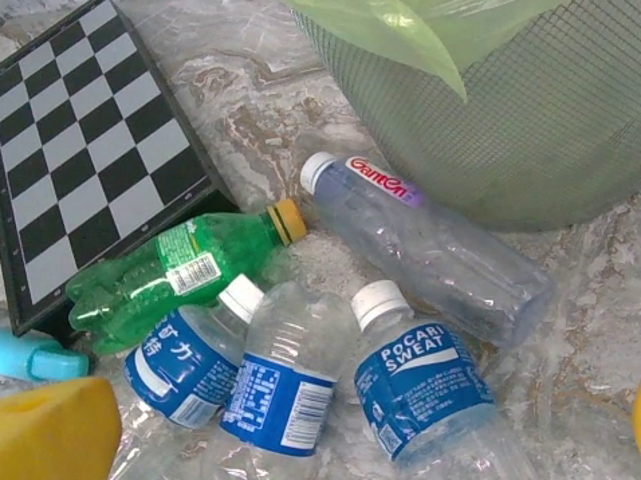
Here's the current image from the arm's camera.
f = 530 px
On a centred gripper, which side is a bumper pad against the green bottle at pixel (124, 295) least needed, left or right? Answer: right
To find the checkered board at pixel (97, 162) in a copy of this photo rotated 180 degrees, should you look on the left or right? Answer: right
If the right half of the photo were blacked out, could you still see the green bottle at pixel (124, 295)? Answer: yes
